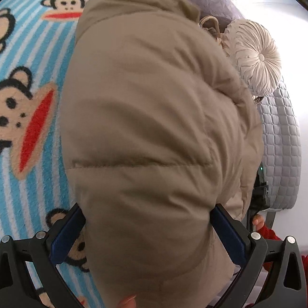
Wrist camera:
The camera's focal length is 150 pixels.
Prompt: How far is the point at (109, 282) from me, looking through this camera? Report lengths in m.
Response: 0.074 meters.

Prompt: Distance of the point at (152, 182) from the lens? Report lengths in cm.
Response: Roughly 6.5 centimeters.

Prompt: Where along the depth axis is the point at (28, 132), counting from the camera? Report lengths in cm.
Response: The point at (28, 132) sits about 7.7 centimeters away.

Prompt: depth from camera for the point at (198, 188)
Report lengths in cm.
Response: Its depth is about 7.5 centimeters.

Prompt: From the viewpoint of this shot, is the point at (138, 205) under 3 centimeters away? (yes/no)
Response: No.

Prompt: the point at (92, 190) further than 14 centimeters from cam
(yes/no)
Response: No.

